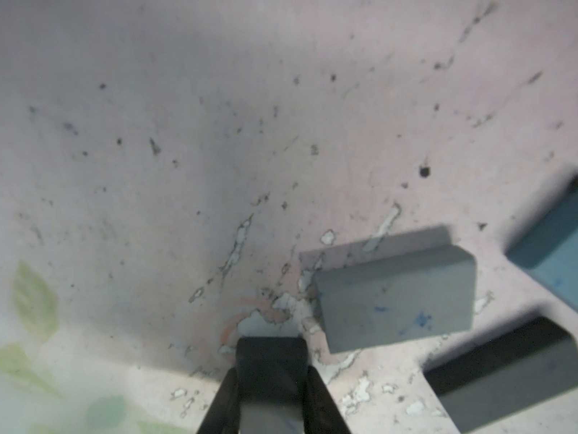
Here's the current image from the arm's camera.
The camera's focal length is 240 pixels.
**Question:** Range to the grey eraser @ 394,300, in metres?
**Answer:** Roughly 0.071 metres from the viewpoint.

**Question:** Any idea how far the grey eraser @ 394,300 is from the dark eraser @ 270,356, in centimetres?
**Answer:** It comes to 4.4 centimetres.

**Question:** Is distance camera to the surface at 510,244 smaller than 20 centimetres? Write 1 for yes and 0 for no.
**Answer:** 1

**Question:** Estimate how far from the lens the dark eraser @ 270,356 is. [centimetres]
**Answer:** The camera is 8.0 centimetres from the dark eraser @ 270,356.

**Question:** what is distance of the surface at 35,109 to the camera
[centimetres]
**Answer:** 5.8 centimetres, roughly.

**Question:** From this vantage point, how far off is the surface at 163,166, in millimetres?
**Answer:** The depth is 64 millimetres.

